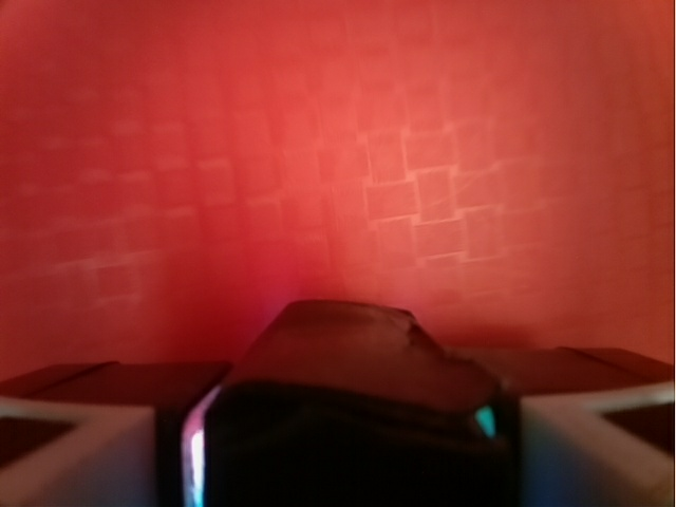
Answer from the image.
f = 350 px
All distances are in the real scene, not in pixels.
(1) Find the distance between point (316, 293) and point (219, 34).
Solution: 2.5 in
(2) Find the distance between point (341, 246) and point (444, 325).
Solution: 1.2 in
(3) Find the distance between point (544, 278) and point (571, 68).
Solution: 2.0 in
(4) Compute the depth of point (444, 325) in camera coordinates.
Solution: 3.2 in
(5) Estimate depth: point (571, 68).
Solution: 3.0 in
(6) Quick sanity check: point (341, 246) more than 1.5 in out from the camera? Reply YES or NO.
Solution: YES
